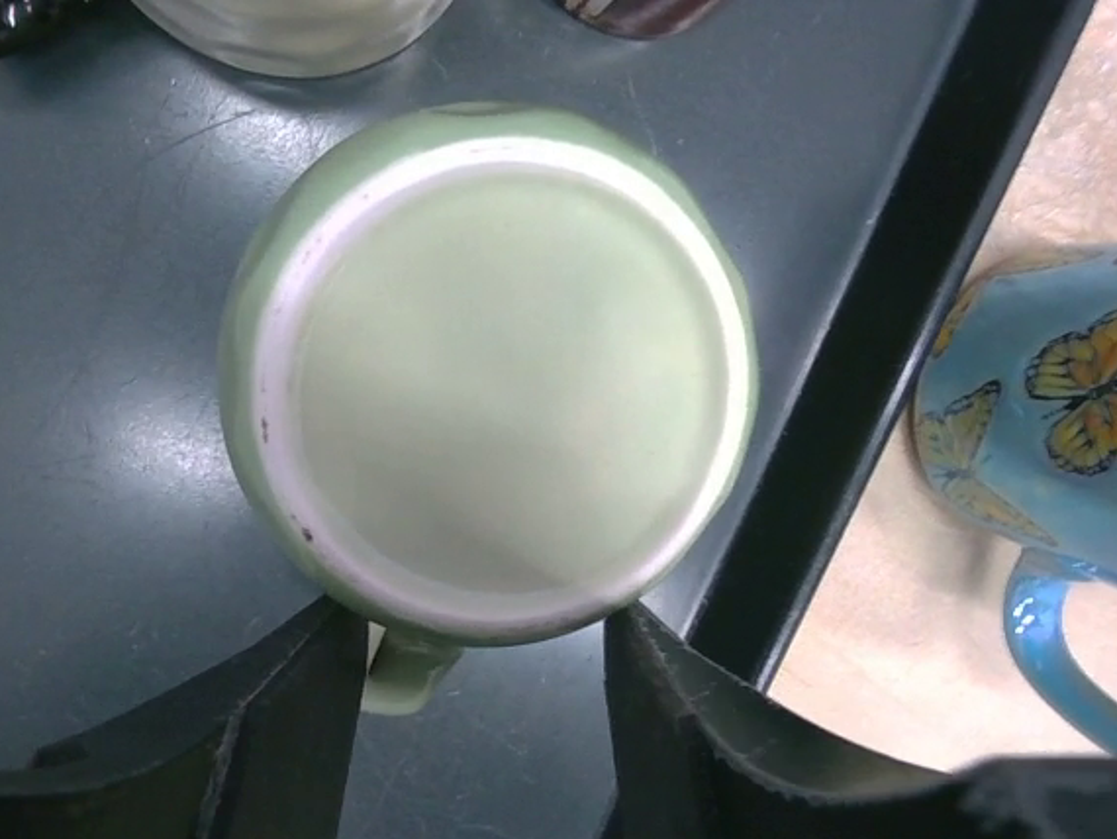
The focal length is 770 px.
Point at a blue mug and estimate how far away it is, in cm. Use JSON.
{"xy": [1029, 383], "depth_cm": 18.1}
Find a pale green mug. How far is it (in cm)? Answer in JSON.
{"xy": [488, 371], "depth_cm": 11.0}
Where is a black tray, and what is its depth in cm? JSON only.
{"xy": [79, 559], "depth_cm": 18.6}
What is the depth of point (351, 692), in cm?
12.7
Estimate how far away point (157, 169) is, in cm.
16.7
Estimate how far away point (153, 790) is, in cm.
6.0
